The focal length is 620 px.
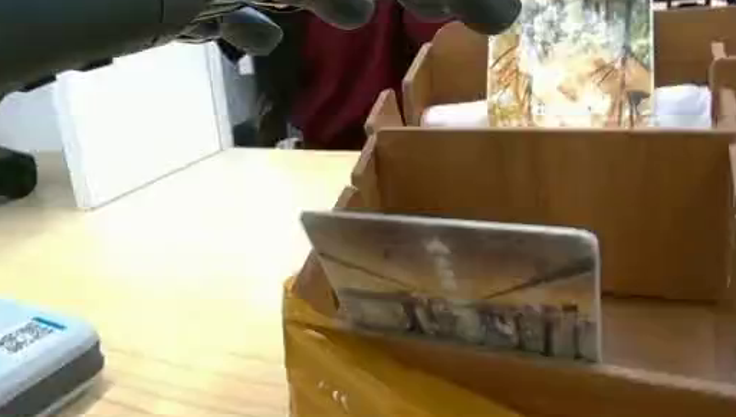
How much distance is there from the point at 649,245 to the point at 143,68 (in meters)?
0.471

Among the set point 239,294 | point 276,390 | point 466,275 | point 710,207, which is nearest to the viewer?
point 466,275

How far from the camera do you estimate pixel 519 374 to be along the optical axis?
0.114 meters

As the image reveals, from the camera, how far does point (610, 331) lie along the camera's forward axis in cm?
15.9

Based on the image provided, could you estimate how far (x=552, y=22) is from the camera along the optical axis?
0.199m

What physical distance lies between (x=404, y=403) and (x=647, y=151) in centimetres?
8.8

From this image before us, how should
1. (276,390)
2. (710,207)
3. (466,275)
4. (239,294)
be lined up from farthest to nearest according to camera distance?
(239,294) > (276,390) > (710,207) > (466,275)

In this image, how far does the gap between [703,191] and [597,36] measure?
6.4 cm

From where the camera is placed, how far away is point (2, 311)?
268 millimetres

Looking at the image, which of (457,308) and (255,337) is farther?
(255,337)

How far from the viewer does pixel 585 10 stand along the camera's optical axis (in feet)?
0.640

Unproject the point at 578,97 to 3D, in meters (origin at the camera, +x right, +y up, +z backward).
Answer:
(0.066, 0.035, -0.191)

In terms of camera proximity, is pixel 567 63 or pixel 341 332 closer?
pixel 341 332

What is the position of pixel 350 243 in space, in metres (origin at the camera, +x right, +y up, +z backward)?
(-0.003, -0.006, -0.113)

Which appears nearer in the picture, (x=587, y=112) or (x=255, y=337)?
(x=587, y=112)

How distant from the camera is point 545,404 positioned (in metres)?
0.114

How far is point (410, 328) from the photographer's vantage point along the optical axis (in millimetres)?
124

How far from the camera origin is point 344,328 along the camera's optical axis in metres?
0.130

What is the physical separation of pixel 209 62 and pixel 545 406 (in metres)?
0.555

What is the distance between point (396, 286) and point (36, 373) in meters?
0.180

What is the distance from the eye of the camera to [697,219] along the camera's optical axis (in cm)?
15.7

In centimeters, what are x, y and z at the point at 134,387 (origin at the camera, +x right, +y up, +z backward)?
(-9.5, -7.3, -25.5)

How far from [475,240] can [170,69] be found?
51.5 centimetres
